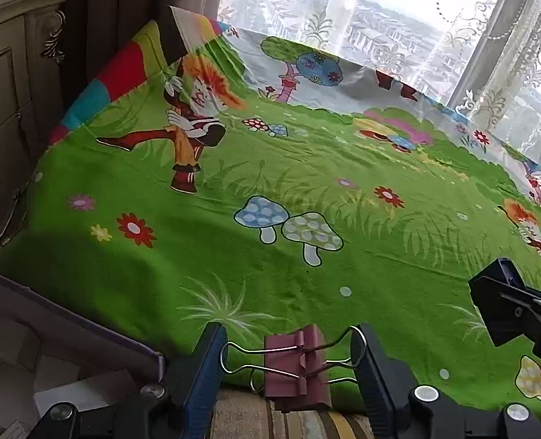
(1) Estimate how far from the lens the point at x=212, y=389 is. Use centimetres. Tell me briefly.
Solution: The distance between the lens and the point at x=212, y=389 is 9.0 centimetres.
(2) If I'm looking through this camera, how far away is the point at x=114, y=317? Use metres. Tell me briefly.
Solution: Seen from the camera, the point at x=114, y=317 lies at a depth of 0.192 metres.
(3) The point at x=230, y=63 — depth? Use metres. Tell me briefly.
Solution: The distance from the camera to the point at x=230, y=63 is 0.499 metres.
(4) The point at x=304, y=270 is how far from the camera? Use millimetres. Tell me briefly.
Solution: The distance between the lens and the point at x=304, y=270 is 264 millimetres.
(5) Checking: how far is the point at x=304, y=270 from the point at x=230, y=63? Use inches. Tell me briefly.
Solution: Between the point at x=304, y=270 and the point at x=230, y=63, the distance is 15.7 inches.
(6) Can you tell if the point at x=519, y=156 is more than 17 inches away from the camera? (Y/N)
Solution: Y
